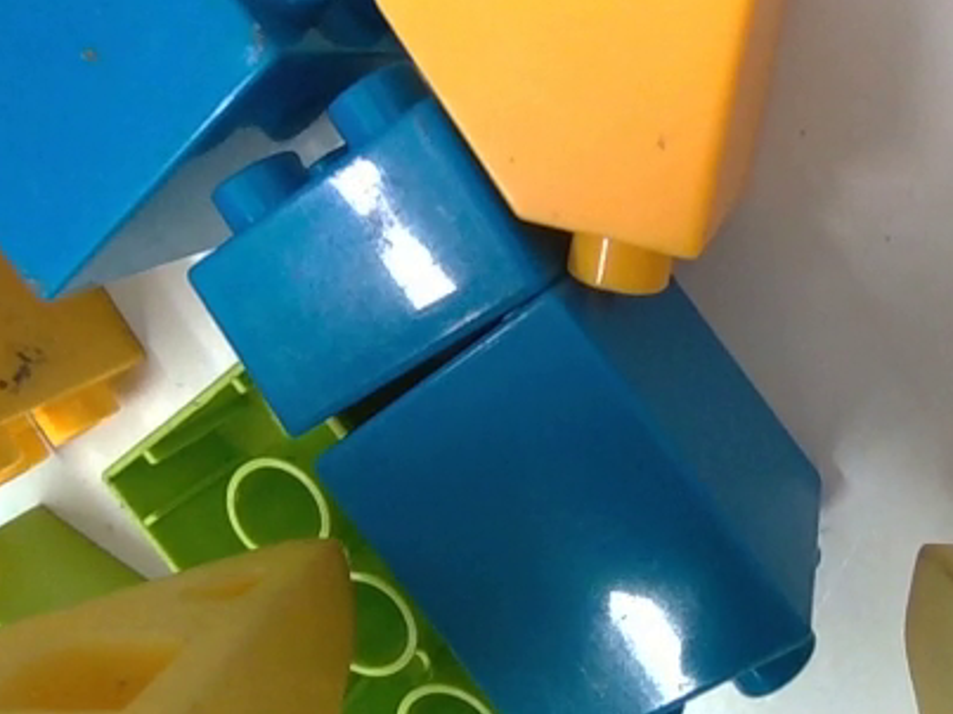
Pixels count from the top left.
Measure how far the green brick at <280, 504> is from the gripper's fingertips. 4.3 cm
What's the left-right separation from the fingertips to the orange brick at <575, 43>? 0.5 cm to the left
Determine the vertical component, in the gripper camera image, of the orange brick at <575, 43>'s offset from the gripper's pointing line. 5.4 cm up
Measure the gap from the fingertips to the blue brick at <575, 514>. 1.4 cm
